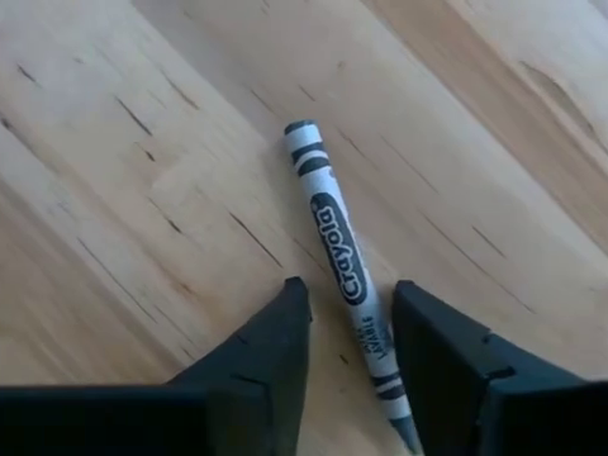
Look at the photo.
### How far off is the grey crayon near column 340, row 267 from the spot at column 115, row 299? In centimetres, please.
About 6.1 cm

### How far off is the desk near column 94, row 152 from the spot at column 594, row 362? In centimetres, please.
About 14.7 cm

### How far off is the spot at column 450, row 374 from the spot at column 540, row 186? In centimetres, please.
About 6.6 cm

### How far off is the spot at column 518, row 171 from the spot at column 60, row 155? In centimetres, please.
About 12.2 cm

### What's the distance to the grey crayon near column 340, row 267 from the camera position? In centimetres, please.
About 10.4 cm

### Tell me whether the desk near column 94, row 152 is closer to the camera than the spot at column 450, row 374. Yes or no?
No

